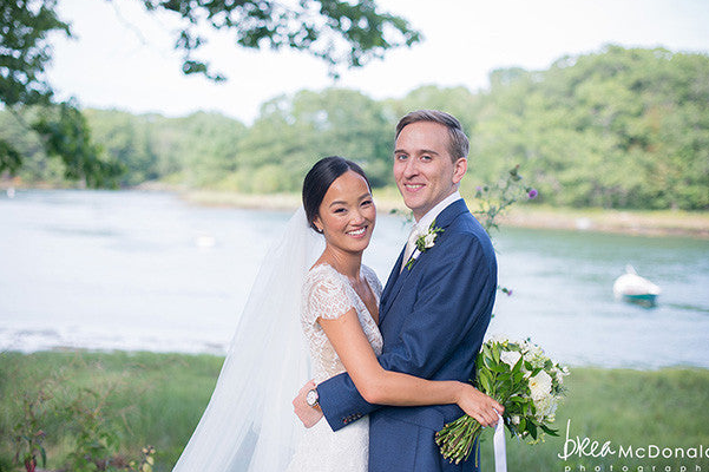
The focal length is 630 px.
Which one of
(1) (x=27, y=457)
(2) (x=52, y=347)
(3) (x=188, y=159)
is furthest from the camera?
(3) (x=188, y=159)

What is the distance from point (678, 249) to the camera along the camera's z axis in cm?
4020

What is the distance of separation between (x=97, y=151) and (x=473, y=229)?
763 cm

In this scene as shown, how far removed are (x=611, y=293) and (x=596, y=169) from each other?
68.9 feet

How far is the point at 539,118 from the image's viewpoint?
5197 cm

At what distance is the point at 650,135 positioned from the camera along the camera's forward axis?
46.1m

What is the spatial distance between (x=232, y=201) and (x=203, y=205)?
18.1 ft

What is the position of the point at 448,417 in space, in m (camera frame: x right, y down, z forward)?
(0.36, 0.69, 2.39)

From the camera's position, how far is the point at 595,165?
46.7 metres

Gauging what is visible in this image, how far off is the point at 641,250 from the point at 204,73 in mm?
37897

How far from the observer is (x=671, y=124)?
146 feet

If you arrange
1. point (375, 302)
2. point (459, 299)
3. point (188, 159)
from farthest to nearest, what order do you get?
point (188, 159) → point (375, 302) → point (459, 299)

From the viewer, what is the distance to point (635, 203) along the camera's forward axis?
47403 millimetres

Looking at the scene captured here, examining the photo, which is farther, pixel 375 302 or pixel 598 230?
pixel 598 230

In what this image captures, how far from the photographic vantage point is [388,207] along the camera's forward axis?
36.9 meters

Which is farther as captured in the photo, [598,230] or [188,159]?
[188,159]

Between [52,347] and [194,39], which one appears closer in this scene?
[194,39]

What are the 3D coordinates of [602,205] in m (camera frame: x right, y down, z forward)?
(19.02, -2.31, 48.40)

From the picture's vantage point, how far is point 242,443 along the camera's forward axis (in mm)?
2933

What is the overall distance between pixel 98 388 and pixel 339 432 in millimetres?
3702

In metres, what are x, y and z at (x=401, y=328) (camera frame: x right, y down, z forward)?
(0.18, 0.36, 2.43)

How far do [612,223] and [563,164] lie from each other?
20.0ft

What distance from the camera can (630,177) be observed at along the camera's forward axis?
149ft
